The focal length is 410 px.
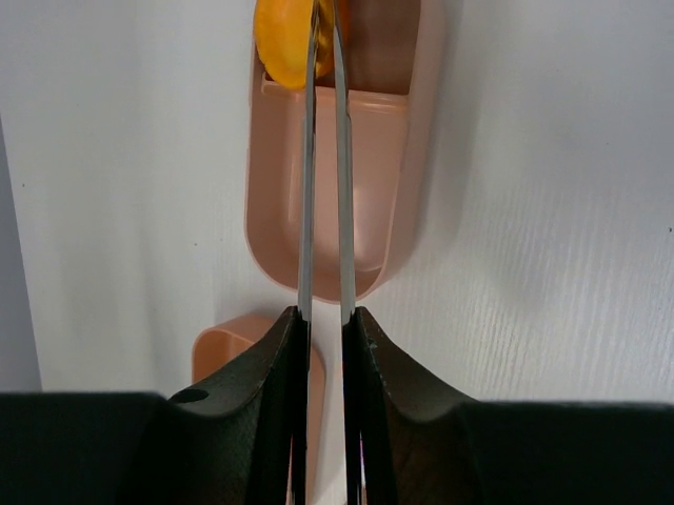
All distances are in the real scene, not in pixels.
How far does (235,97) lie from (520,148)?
201 mm

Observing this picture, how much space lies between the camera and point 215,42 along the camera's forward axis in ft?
0.985

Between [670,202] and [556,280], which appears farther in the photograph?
[556,280]

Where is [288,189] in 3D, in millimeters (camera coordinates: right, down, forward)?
(-34, -45, 284)

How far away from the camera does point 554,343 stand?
0.223m

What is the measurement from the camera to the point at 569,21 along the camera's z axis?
191 millimetres

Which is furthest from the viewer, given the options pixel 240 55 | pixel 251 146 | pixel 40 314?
pixel 40 314

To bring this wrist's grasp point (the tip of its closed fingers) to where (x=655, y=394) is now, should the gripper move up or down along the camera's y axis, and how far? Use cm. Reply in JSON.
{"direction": "down", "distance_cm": 4.9}

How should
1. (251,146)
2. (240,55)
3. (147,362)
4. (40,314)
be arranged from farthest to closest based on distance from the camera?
(40,314), (147,362), (240,55), (251,146)

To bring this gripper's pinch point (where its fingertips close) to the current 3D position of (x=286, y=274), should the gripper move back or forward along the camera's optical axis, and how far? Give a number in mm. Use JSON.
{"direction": "forward", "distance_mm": 119}

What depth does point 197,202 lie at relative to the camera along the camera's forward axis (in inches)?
13.52

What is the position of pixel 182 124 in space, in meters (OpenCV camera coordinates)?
(-0.126, -0.107, 0.335)

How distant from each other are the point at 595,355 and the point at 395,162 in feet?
0.493

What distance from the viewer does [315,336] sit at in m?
0.307

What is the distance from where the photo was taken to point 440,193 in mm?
238

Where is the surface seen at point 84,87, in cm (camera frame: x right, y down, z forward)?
(-24.3, -16.2, 39.3)

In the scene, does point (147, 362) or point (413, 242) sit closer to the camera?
point (413, 242)

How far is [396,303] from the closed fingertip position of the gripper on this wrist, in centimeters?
12.6

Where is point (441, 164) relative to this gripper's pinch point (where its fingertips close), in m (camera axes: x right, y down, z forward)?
(0.063, -0.072, 0.086)

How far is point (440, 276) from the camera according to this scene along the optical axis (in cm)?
24.8

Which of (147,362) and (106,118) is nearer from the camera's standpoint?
(106,118)

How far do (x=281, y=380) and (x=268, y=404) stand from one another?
0.056 ft

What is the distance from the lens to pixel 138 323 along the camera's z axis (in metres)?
0.425

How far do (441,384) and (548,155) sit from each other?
17.0 cm

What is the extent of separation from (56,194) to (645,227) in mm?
536

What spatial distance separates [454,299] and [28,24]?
49.8 cm

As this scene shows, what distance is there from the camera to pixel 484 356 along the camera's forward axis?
0.244 metres
